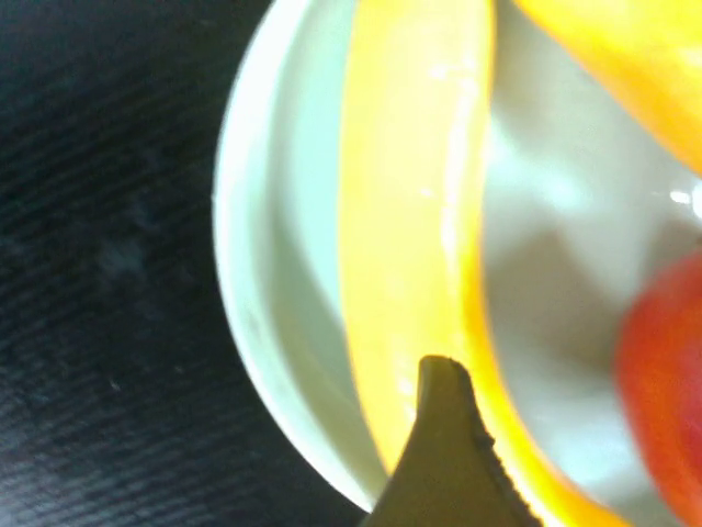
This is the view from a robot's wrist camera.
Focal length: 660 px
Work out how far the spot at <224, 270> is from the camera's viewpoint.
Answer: 175 millimetres
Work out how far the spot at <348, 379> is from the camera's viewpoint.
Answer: 190 millimetres
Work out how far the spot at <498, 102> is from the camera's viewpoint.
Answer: 179 millimetres
